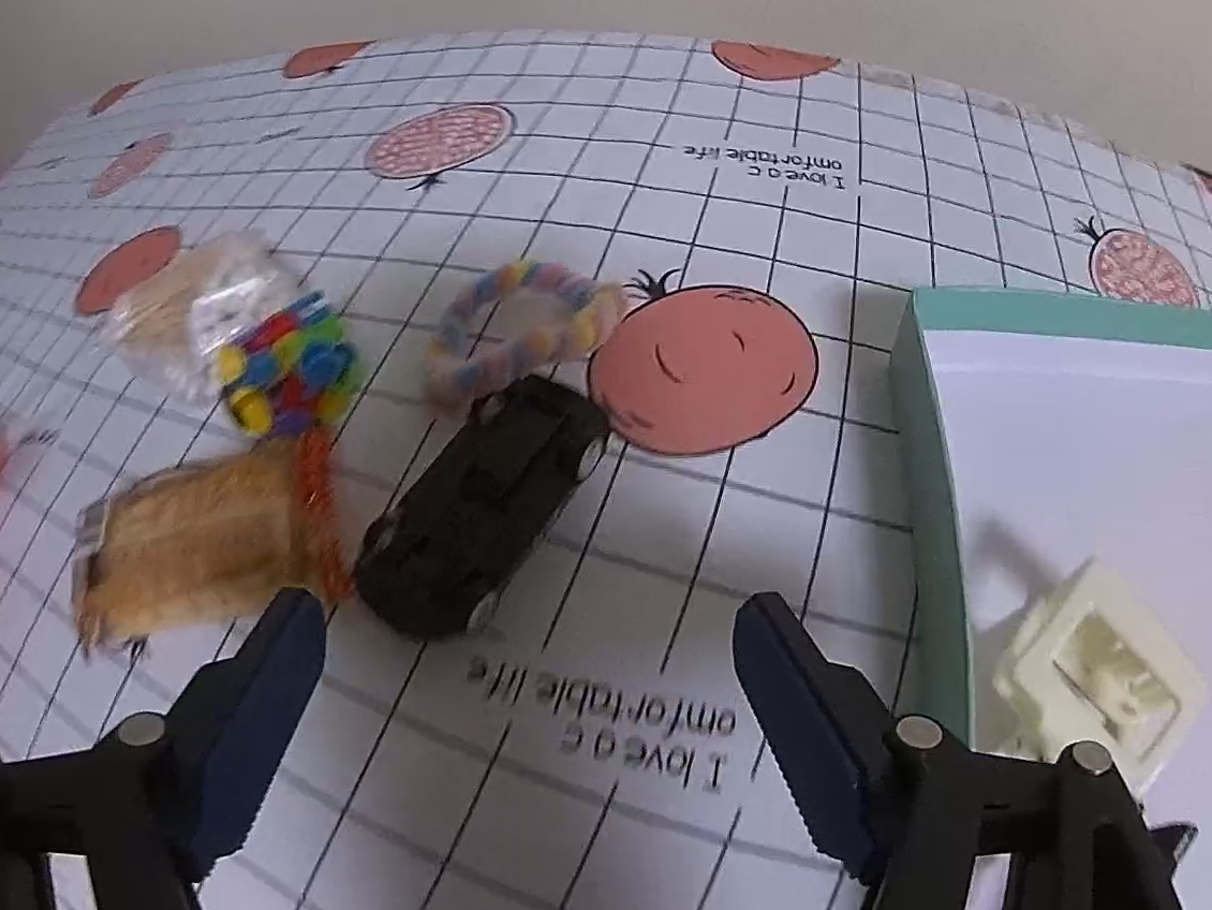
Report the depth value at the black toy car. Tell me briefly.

Roughly 151mm from the viewpoint.

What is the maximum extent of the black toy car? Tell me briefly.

Maybe 73mm.

